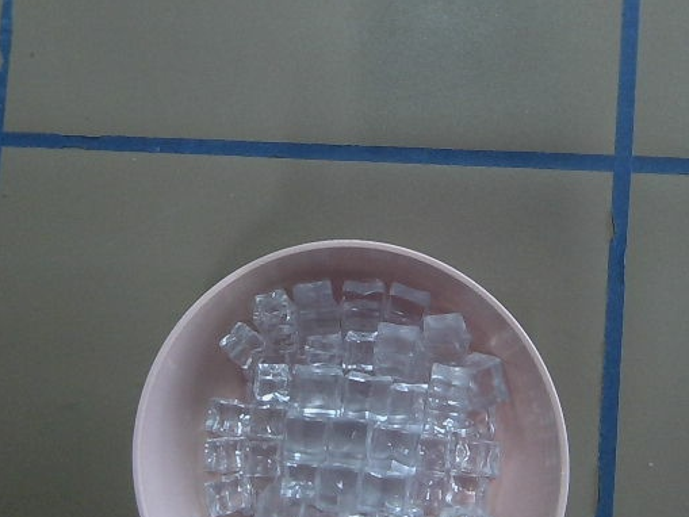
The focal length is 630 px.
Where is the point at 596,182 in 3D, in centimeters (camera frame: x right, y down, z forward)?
(15.2, -4.6, 37.5)

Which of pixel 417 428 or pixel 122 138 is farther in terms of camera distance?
pixel 122 138

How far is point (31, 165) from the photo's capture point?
0.43m

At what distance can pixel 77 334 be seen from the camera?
1.355 ft

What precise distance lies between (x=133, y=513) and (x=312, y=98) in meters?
0.29

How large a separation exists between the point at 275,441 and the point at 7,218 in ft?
0.79

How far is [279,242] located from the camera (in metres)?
0.40

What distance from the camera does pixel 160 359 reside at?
0.30 m

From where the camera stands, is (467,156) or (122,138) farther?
(122,138)

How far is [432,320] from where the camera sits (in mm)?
338

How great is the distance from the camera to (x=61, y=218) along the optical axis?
16.55 inches

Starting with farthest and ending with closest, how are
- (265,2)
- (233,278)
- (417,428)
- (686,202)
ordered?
(265,2), (686,202), (417,428), (233,278)

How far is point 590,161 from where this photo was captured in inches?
14.81

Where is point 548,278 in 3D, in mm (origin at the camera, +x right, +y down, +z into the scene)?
(124, 12, 375)

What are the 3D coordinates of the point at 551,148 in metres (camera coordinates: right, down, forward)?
(0.126, -0.067, 0.380)

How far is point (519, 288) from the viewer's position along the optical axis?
0.38 meters

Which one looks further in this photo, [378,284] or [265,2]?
[265,2]

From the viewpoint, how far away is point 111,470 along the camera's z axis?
40.3cm

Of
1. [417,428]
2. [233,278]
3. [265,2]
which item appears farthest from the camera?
[265,2]

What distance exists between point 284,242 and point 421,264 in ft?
0.42

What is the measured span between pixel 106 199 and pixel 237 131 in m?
0.10

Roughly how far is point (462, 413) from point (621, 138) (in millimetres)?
192

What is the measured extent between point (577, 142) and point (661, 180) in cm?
5.4
